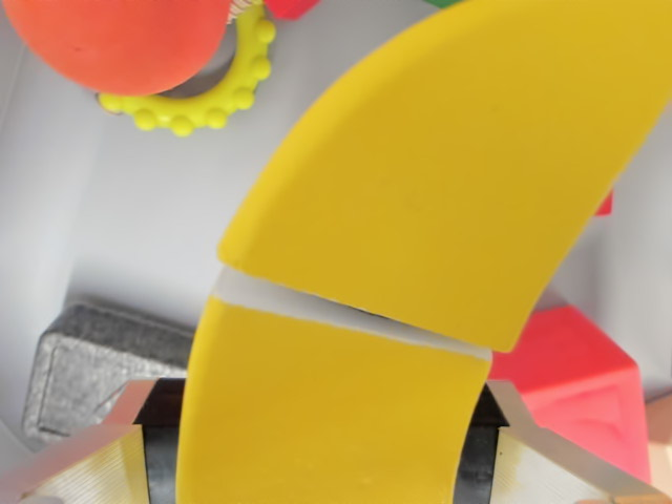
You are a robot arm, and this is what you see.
Of the two, point [192, 331] and point [425, 384], the farther is point [192, 331].
The straight-line distance between point [54, 79] and point [652, 340] is 0.261 m.
Of point [319, 245] and point [54, 79], the more distant from the viewpoint is point [54, 79].
